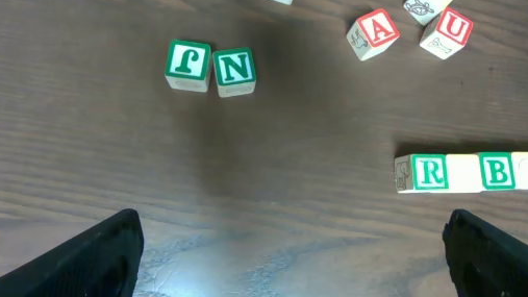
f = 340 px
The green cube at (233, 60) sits 10.2 inches from the camera.
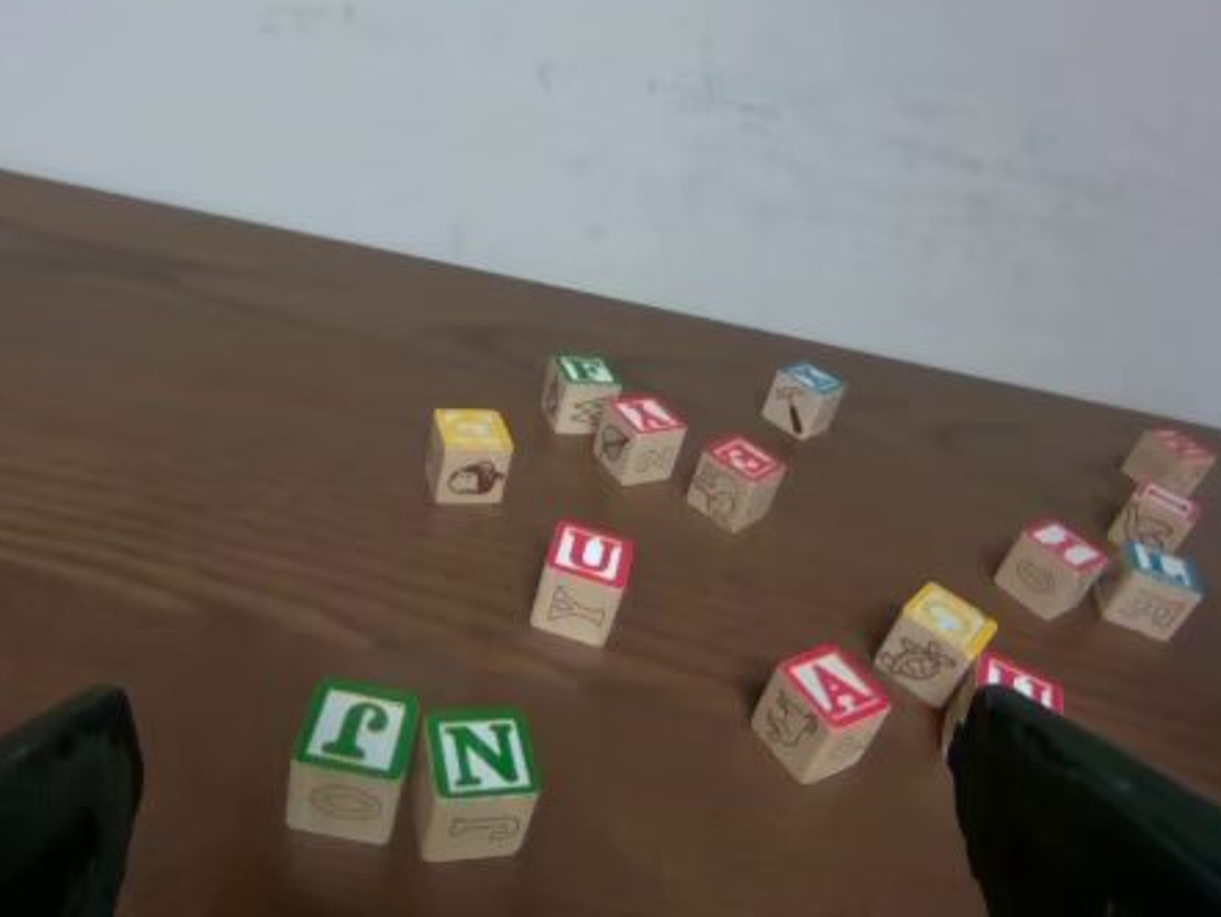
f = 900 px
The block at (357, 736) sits 9.7 inches from the camera.
